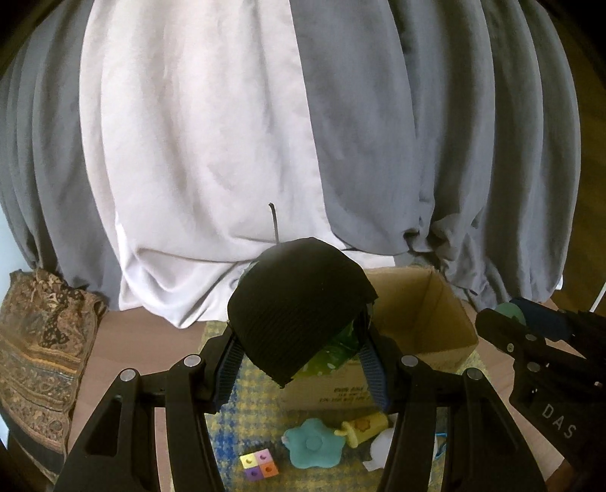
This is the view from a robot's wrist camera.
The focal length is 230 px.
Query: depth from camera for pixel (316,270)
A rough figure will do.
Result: Its depth is about 8 centimeters.
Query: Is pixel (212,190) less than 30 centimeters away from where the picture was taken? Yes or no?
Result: no
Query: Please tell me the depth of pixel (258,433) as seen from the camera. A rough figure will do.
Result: 26 centimeters from the camera.
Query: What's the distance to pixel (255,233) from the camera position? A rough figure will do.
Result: Looks like 43 centimeters.
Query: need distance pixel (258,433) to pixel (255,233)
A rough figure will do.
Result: approx 34 centimeters
